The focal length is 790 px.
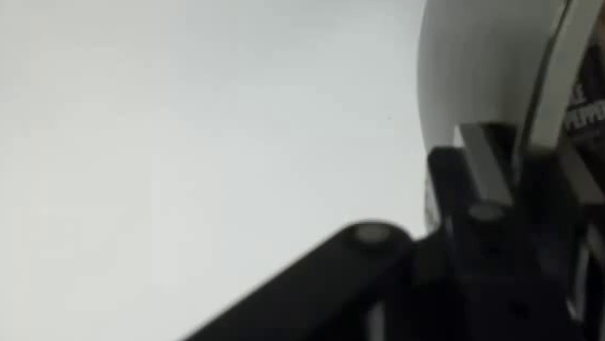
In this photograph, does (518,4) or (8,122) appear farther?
(8,122)

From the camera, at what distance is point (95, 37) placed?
264mm

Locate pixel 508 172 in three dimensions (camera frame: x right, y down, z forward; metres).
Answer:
(0.039, 0.000, 0.148)

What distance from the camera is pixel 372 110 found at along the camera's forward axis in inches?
12.21

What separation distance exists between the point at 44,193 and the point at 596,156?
20.3cm

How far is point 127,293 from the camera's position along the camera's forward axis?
1.110 feet

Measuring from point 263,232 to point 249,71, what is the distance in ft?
0.257

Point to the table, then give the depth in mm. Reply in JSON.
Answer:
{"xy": [100, 171], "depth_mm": 297}

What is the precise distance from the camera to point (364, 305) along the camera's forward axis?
4.33 inches

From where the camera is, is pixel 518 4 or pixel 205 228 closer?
pixel 518 4

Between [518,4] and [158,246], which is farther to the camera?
[158,246]

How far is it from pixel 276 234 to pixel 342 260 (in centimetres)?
22.3

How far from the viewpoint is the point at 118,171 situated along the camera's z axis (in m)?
0.299

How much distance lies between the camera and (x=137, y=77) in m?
0.276

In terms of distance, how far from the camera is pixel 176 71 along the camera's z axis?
0.279 meters

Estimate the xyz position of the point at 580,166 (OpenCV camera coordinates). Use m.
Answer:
(0.053, -0.001, 0.148)

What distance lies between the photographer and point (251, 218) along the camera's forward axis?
329 mm

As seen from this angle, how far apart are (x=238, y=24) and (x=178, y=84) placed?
0.031 metres
